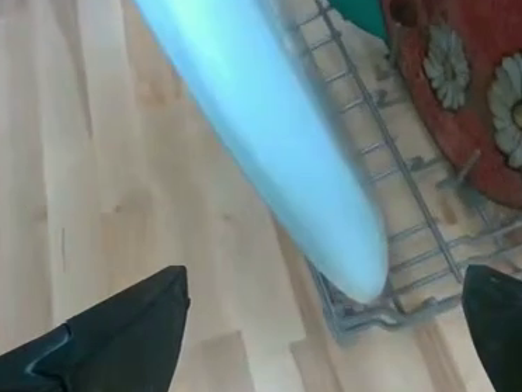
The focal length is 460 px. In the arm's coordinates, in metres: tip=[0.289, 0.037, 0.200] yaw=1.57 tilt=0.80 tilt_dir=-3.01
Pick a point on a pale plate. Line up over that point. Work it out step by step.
Pale plate: at (260, 127)
Going straight down, the gripper lands at: (358, 367)
Error right in the image ≈ -0.019 m
Error up in the image ≈ 0.038 m
Image right, in the arm's axes = (cos(yaw), sin(yaw)) = (cos(1.57), sin(1.57)) = (0.001, 1.000)
Image up, in the arm's axes = (-sin(yaw), cos(yaw)) = (-1.000, 0.001)
Move = error right × image right + error up × image up = -0.019 × (0.001, 1.000) + 0.038 × (-1.000, 0.001) = (-0.038, -0.019) m
Target = tip + move = (0.289, 0.037) + (-0.038, -0.019) = (0.251, 0.018) m
Length of the move = √((-0.038)² + (-0.019)²) = 0.042 m
Lined up before the move (within 0.02 m)? 0.042 ≥ 0.02, so no
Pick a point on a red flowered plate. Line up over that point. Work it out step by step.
Red flowered plate: at (497, 86)
Going straight down, the gripper lands at: (358, 367)
Error right in the image ≈ 0.085 m
Error up in the image ≈ 0.136 m
Image right, in the arm's axes = (cos(yaw), sin(yaw)) = (cos(1.57), sin(1.57)) = (0.001, 1.000)
Image up, in the arm's axes = (-sin(yaw), cos(yaw)) = (-1.000, 0.001)
Move = error right × image right + error up × image up = 0.085 × (0.001, 1.000) + 0.136 × (-1.000, 0.001) = (-0.136, 0.085) m
Target = tip + move = (0.289, 0.037) + (-0.136, 0.085) = (0.153, 0.122) m
Length of the move = √((-0.136)² + 0.085²) = 0.160 m
Lined up before the move (within 0.02 m)? 0.160 ≥ 0.02, so no
